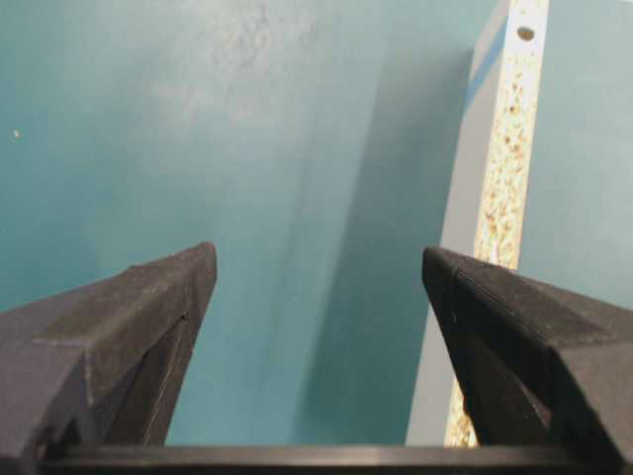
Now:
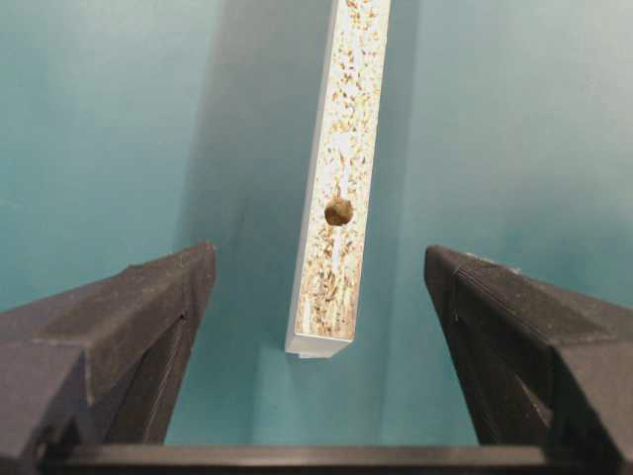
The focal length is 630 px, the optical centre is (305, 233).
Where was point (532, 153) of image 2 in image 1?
hidden
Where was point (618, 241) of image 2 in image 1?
out of view
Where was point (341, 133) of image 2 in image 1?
hidden
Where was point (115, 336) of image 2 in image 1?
on the gripper
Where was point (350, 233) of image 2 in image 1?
hidden
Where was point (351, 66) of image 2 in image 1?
hidden
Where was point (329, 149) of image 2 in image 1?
hidden
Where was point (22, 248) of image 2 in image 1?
hidden
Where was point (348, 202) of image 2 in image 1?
hidden
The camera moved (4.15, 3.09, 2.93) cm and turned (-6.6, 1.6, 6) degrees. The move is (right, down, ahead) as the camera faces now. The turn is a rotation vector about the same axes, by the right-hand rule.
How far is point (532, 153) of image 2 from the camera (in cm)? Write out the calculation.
In image 1: hidden, so can't triangulate
Depth by eye ~ 23.5 cm
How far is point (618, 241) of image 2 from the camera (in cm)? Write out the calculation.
In image 1: out of view, so can't triangulate
Depth by eye ~ 23.0 cm
